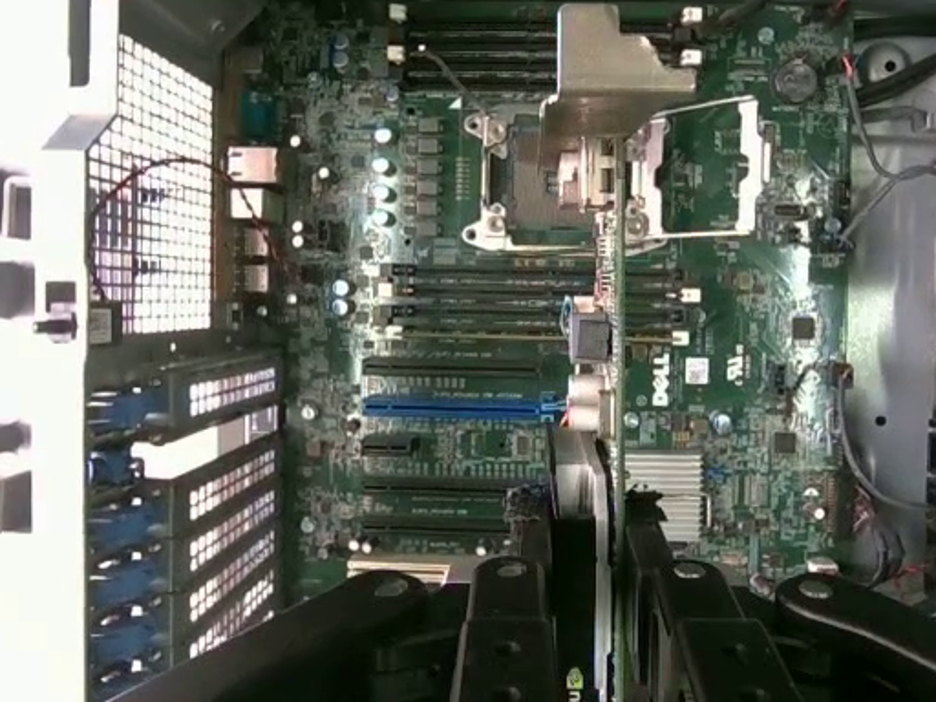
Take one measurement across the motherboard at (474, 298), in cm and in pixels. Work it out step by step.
True span ~ 29.2 cm
Endpoints: (265, 302), (844, 292)
Span in pixels = sqrt((844 - 265)**2 + (302 - 292)**2) = 579 px
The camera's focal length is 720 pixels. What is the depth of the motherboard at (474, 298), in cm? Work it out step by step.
Depth = focal length * true span / span in pixels = 720 * 29.2 / 579 = 36.3 cm
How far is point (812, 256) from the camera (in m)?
0.36
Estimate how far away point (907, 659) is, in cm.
8.6
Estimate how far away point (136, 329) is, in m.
0.27
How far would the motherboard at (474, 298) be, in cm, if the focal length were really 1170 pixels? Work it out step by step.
Depth = focal length * true span / span in pixels = 1170 * 29.2 / 579 = 59.0 cm
